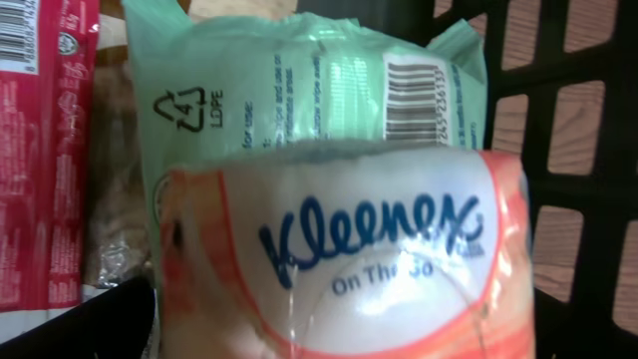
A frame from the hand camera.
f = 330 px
Input: distance left right from fingers to the long red-labelled packet?
Output: left by 9.8 cm
Input: Lateral offset direction of the small barcode at pixel (16,33) relative to the TCP: left or right?
Output: left
Input: what is distance of the long red-labelled packet to the camera
Output: 11.8 cm
